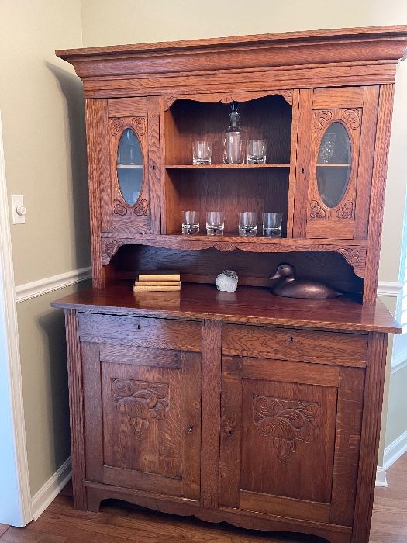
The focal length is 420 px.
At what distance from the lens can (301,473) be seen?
161 centimetres

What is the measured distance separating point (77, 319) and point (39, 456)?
660 mm

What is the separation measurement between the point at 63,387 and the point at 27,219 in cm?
83

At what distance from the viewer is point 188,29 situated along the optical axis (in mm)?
2000

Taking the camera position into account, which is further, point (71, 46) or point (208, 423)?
point (71, 46)

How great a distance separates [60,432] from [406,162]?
6.71ft

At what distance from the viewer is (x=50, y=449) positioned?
75.7 inches

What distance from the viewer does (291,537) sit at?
173 centimetres

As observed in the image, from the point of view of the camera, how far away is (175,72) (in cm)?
172

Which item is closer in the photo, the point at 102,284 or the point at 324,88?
the point at 324,88

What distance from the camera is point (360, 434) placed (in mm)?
1534

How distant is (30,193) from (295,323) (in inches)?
46.9

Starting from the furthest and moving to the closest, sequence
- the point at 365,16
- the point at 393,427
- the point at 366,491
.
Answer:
1. the point at 393,427
2. the point at 365,16
3. the point at 366,491

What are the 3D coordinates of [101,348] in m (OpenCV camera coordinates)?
(-0.42, 0.32, 1.73)

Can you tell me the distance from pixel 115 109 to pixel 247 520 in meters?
1.81

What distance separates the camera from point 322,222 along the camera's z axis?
1699mm

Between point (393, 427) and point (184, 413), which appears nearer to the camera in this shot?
point (184, 413)

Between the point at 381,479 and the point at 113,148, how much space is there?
2.04 metres

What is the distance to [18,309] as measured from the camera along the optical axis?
1687 mm

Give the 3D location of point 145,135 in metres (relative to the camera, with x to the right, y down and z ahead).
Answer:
(-0.25, -0.59, 1.81)

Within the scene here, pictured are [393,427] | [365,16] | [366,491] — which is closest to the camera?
[366,491]

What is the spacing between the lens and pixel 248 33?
1939 millimetres

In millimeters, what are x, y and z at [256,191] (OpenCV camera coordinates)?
(254, -387, 2016)
